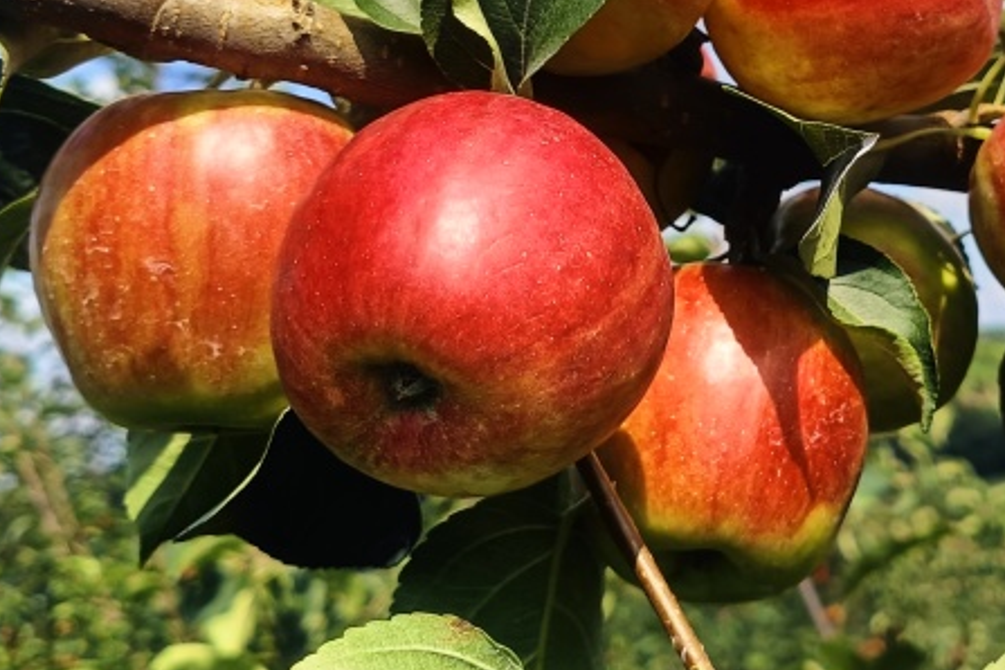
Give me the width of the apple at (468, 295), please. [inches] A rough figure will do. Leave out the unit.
3
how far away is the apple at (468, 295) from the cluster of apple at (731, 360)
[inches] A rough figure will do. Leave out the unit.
3
